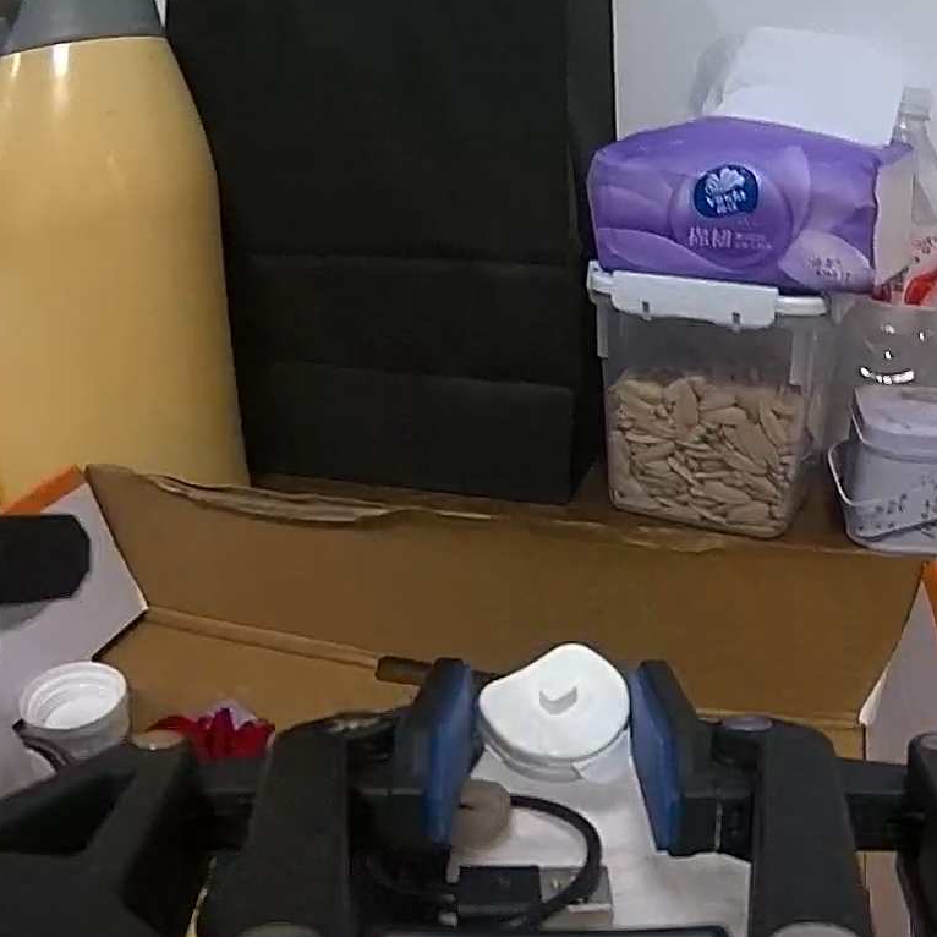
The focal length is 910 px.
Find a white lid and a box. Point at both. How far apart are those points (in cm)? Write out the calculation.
White lid: pixel (634, 292), depth ≈ 40.7 cm
Box: pixel (716, 374), depth ≈ 41.7 cm
Difference in the image plane ≈ 5.3 cm
Depth difference = 41.7 - 40.7 = 1.0 cm
Distance = sqrt(difference in the image plane^2 + depth difference^2) = sqrt(5.3^2 + 1.0^2) = 5.4 cm
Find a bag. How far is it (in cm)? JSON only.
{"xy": [403, 76], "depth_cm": 42.7}
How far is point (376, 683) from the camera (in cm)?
32.4
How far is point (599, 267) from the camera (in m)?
0.435
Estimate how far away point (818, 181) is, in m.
0.358
